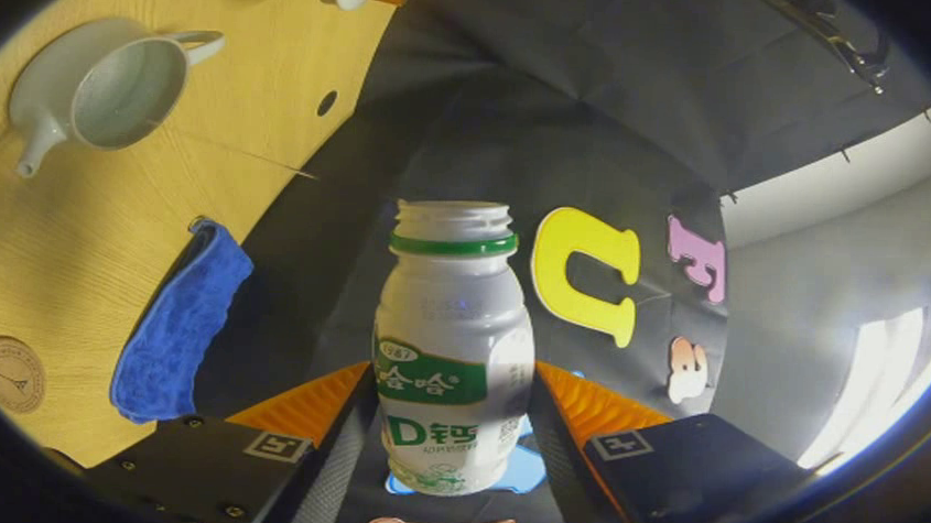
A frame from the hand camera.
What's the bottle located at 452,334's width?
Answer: Roughly 2.2 in.
